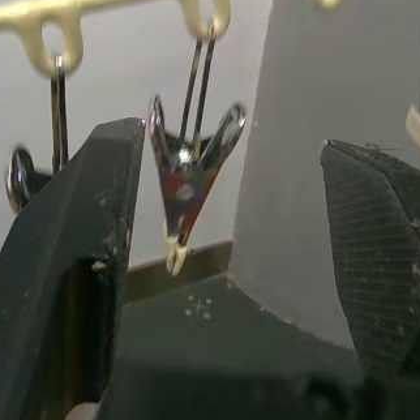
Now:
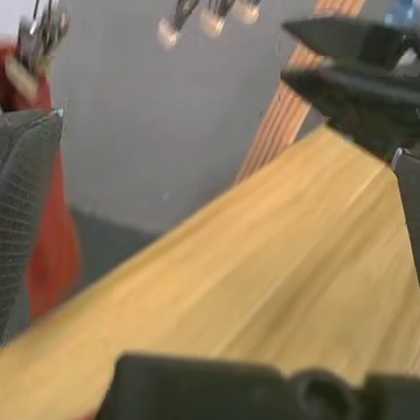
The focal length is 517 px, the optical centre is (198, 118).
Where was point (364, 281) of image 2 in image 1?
out of view
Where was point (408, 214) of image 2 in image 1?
on the gripper
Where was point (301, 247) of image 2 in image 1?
out of view
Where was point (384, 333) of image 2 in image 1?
out of view
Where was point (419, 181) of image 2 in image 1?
on the gripper
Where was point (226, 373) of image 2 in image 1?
on the gripper
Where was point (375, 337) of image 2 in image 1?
out of view
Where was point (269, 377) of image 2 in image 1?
on the gripper
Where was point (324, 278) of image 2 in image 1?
out of view
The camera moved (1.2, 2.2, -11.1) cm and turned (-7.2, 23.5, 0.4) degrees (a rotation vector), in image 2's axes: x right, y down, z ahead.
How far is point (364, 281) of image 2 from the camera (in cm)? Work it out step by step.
In image 1: out of view, so can't triangulate
Depth by eye ≈ 44.2 cm
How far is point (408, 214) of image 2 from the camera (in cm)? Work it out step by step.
In image 1: it moves with the camera, so can't triangulate
Depth by eye ≈ 10.3 cm
